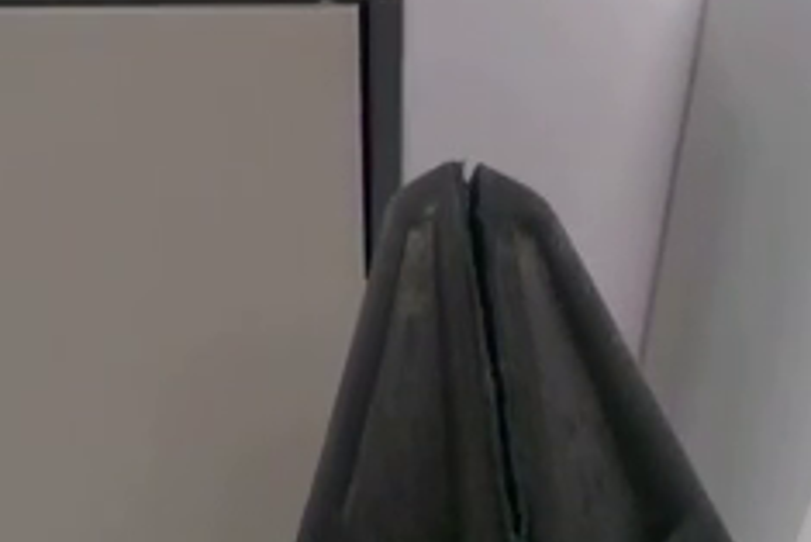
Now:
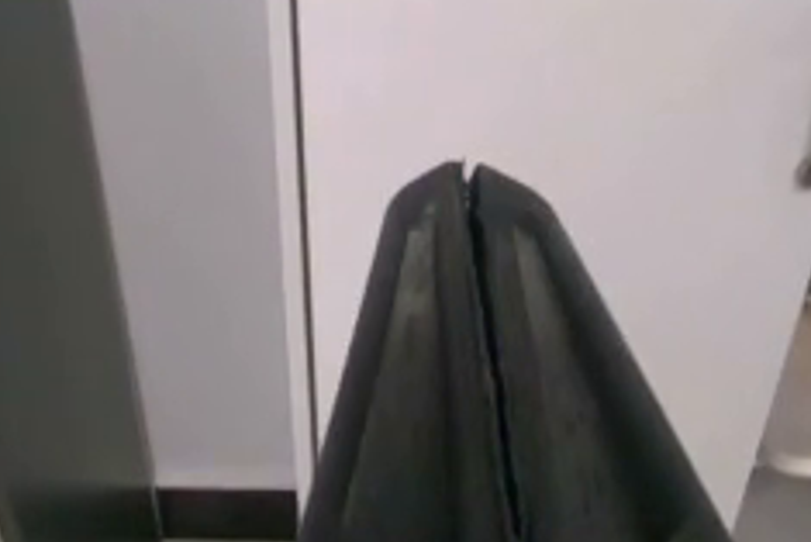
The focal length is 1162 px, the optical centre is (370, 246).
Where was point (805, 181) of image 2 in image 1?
out of view
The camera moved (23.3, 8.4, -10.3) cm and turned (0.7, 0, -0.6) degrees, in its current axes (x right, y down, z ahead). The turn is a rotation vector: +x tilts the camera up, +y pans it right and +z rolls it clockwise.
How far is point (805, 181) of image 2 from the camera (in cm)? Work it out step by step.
In image 1: out of view, so can't triangulate
Depth by eye ≈ 55.0 cm
